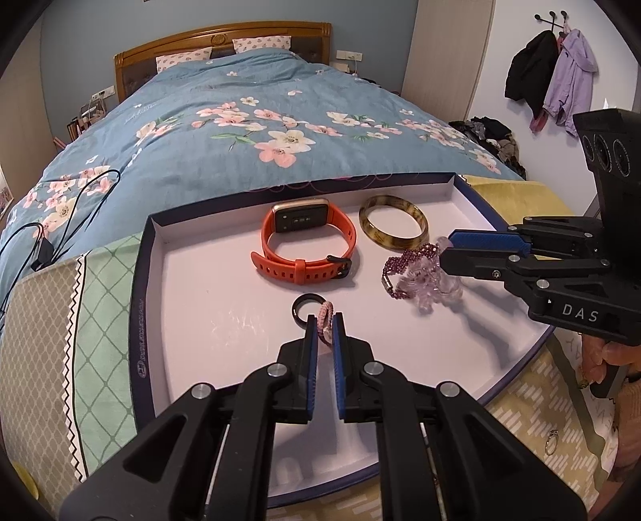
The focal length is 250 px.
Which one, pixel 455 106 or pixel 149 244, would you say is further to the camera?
pixel 455 106

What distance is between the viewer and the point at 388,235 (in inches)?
7.26

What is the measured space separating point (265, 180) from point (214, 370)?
0.306m

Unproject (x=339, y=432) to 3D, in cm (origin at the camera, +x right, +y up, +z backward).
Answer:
(0.9, -9.0, -10.4)

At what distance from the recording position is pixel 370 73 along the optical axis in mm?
1879

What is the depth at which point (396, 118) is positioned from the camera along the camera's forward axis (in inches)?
29.66

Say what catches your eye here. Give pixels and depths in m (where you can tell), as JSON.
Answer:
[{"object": "dark purple beaded bracelet", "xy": [404, 261]}, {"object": "black cable", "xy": [44, 252]}, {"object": "white-lined box lid", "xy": [465, 192], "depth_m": 0.230}, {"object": "blue floral quilt", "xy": [248, 120], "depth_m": 0.476}, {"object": "silver ring", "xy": [551, 441]}, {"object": "black ring", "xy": [304, 306]}]

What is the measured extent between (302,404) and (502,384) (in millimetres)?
114

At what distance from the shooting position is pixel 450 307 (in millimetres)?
159

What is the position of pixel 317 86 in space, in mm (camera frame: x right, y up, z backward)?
(-24, 787, -933)

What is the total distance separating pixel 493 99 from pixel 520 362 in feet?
6.509

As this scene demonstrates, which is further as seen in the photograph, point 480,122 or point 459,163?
point 480,122

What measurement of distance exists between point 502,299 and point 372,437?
15.4cm

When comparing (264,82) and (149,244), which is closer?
(149,244)

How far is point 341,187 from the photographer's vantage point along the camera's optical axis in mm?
200

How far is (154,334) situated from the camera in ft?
0.383

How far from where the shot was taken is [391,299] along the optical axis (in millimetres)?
160

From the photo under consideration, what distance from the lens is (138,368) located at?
0.087m
